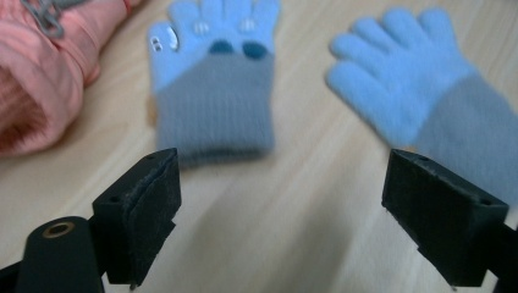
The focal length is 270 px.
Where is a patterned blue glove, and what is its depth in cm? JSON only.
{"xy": [213, 79], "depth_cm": 13.6}
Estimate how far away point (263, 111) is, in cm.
13.1
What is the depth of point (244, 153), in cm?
13.0
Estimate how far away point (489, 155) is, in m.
0.13
